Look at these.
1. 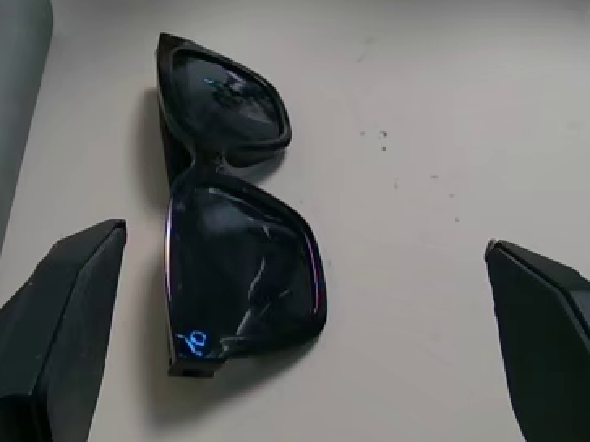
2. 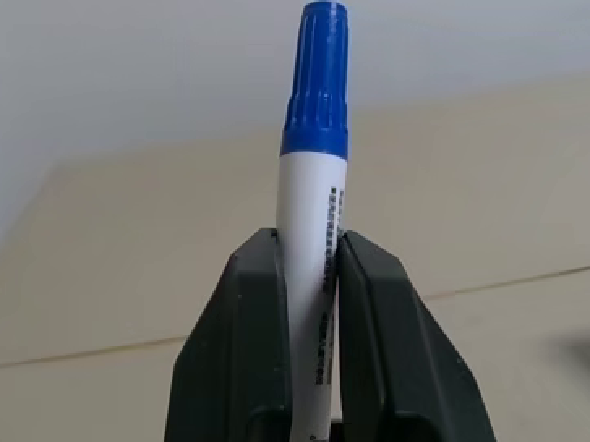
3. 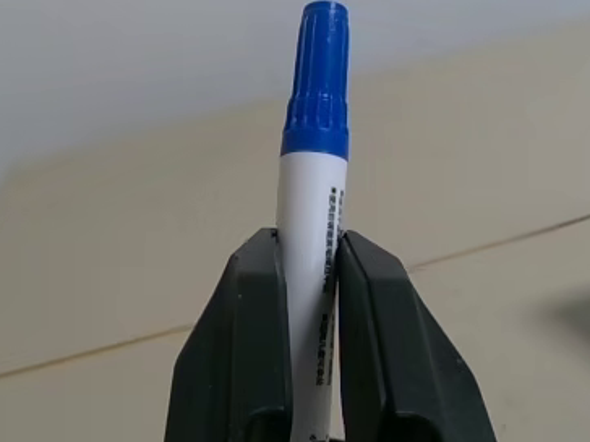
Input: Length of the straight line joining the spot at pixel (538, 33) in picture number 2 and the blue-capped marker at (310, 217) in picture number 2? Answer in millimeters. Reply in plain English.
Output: Between the spot at pixel (538, 33) in picture number 2 and the blue-capped marker at (310, 217) in picture number 2, the distance is 867 mm.
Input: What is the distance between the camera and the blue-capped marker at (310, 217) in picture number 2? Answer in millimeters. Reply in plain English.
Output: Along the camera's viewing axis, the blue-capped marker at (310, 217) in picture number 2 is 125 mm out.
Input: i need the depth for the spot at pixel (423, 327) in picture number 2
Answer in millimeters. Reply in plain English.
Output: The depth at the spot at pixel (423, 327) in picture number 2 is 98 mm.
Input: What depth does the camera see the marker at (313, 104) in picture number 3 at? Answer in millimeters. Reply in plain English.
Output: The marker at (313, 104) in picture number 3 sits 130 mm from the camera.
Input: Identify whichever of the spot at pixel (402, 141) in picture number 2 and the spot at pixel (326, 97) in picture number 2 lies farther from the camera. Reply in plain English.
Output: Of the spot at pixel (402, 141) in picture number 2 and the spot at pixel (326, 97) in picture number 2, the one with the larger depth is the spot at pixel (402, 141) in picture number 2.
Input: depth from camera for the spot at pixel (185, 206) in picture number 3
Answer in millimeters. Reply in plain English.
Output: From where the picture was taken, the spot at pixel (185, 206) in picture number 3 is about 596 mm away.
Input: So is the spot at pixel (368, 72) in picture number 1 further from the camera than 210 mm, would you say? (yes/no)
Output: Yes
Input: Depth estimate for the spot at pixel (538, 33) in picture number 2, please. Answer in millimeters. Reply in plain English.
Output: The depth of the spot at pixel (538, 33) in picture number 2 is 887 mm.
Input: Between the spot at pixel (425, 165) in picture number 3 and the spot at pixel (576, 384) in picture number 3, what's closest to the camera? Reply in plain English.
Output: Between the spot at pixel (425, 165) in picture number 3 and the spot at pixel (576, 384) in picture number 3, the one more in the foreground is the spot at pixel (576, 384) in picture number 3.
